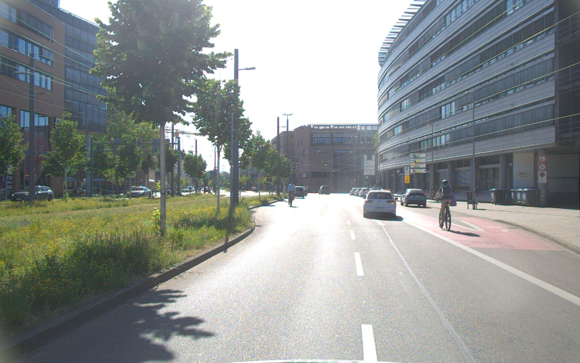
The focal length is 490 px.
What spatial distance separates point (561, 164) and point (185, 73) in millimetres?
40873

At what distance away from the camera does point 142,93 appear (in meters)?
10.5

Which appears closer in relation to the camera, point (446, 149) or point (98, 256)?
point (98, 256)

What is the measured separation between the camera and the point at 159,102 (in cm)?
1032

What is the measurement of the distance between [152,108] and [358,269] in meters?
5.53

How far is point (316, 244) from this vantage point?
41.9 feet

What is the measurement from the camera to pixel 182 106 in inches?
424

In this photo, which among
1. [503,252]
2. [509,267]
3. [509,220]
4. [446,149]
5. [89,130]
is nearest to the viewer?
[509,267]

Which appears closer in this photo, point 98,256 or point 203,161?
point 98,256

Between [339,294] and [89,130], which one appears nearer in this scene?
[339,294]

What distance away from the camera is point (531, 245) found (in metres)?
13.6

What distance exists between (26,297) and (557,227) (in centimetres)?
1855

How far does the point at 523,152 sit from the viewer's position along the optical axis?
4345 centimetres

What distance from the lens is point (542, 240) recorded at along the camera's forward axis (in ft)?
49.0

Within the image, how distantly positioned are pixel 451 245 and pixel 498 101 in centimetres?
3457

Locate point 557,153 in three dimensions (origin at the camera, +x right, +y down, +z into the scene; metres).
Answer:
(22.92, -2.04, 42.49)

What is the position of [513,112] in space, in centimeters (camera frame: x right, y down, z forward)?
(1845, -532, 4118)

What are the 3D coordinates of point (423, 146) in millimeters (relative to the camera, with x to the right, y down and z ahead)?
(16886, -3968, 63852)

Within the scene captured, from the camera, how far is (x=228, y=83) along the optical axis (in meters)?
21.9

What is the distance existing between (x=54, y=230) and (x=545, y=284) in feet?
42.0

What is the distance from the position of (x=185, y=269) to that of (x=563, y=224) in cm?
1720

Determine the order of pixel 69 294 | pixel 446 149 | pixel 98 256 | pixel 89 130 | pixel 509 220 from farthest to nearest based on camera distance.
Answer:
pixel 89 130 → pixel 446 149 → pixel 509 220 → pixel 98 256 → pixel 69 294

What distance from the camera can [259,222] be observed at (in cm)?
1956
